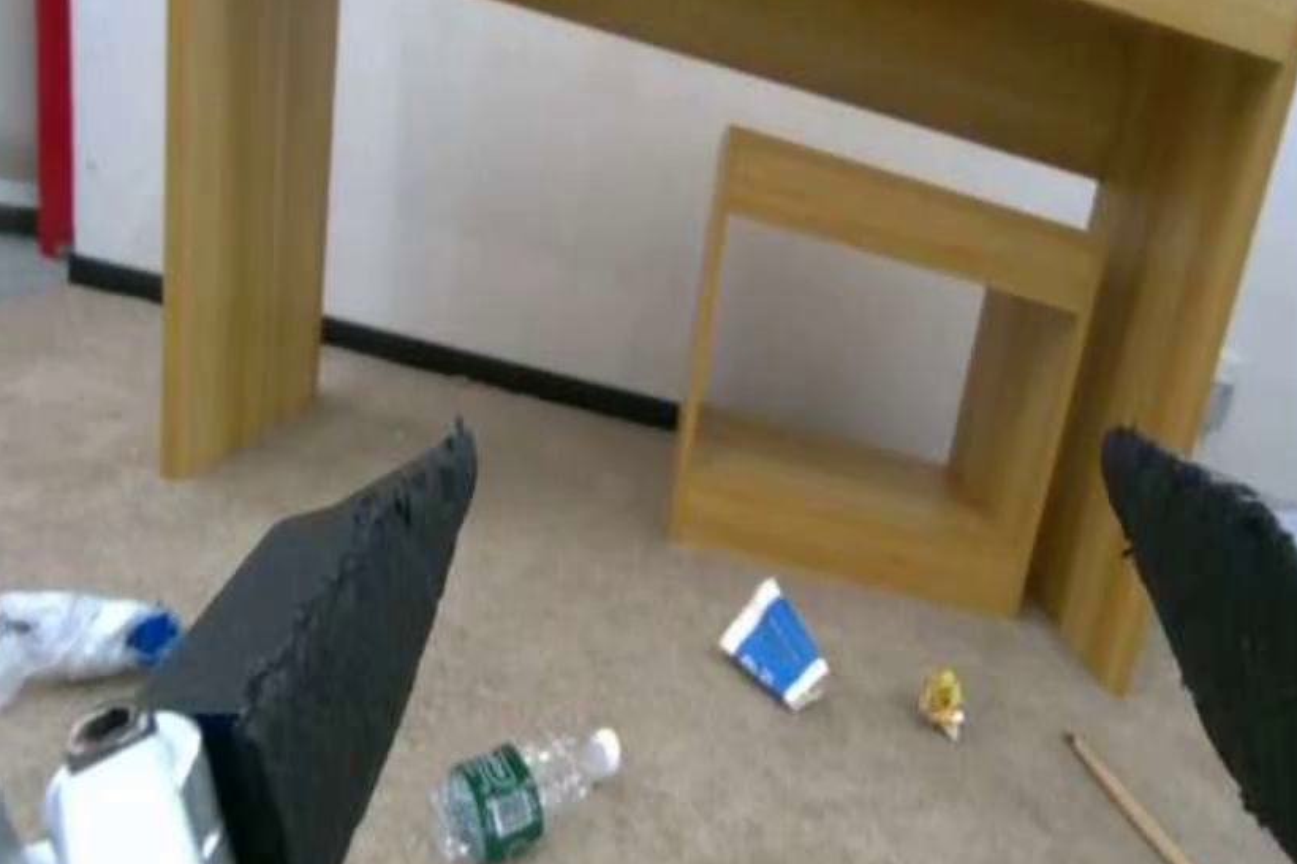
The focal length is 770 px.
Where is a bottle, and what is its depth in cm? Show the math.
Location: (516, 799)
Opposite edges: (437, 830), (623, 754)
Size in the image = sqrt((623 - 437)^2 + (830 - 754)^2) = 201 px
Real size: about 16.7 cm
Depth = focal length * real size / size in the image = 770 * 16.7 / 201 = 64.0 cm
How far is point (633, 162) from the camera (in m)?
1.59
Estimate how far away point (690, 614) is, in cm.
103.6
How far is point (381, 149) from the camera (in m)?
1.55
